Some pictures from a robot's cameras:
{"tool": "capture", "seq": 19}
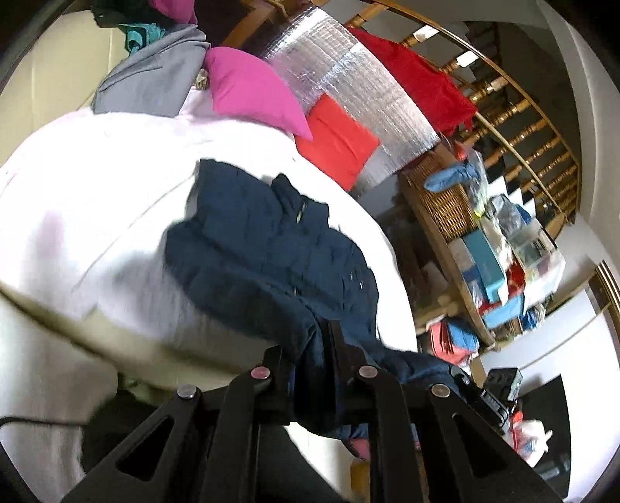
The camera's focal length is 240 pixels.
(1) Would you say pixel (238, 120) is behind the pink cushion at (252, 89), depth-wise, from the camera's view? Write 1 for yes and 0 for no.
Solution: 1
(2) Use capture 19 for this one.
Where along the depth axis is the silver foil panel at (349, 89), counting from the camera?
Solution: The silver foil panel at (349, 89) sits 95.8 centimetres from the camera.
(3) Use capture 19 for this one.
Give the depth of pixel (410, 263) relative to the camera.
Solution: The distance from the camera to pixel (410, 263) is 136.7 centimetres.
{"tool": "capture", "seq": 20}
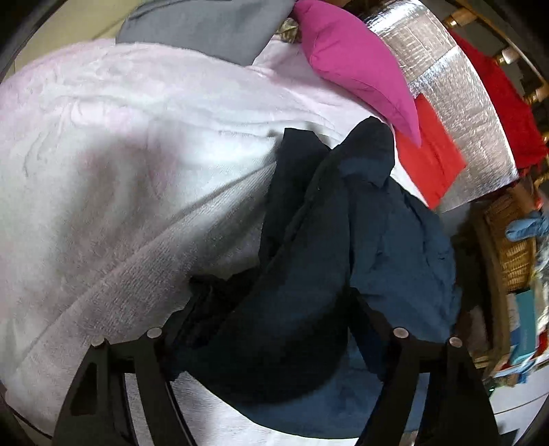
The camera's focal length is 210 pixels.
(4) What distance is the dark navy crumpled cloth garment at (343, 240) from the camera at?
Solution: The depth at the dark navy crumpled cloth garment at (343, 240) is 11.8 centimetres.
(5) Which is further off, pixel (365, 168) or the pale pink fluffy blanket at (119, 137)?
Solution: In terms of distance to the camera, between pixel (365, 168) and the pale pink fluffy blanket at (119, 137) the larger belongs to pixel (365, 168).
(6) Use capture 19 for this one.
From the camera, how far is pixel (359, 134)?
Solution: The z-distance from the camera to pixel (359, 134) is 108.6 centimetres.
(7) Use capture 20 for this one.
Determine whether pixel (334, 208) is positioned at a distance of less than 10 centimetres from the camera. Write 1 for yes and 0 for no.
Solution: 0
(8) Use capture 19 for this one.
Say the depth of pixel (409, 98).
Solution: The camera is separated from pixel (409, 98) by 95.8 centimetres.
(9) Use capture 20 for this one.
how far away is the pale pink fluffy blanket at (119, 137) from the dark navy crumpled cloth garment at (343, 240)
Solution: The dark navy crumpled cloth garment at (343, 240) and the pale pink fluffy blanket at (119, 137) are 17.2 centimetres apart.
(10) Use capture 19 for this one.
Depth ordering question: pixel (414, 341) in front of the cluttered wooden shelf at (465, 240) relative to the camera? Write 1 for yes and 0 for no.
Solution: 1
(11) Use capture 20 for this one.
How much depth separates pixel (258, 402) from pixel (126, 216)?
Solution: Seen from the camera, pixel (126, 216) lies further off than pixel (258, 402) by about 3.0 centimetres.
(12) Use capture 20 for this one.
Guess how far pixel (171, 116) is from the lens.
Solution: The camera's distance to pixel (171, 116) comes out to 14.0 centimetres.
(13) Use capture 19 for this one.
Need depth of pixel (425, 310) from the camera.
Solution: From the lens, pixel (425, 310) is about 107.8 centimetres away.
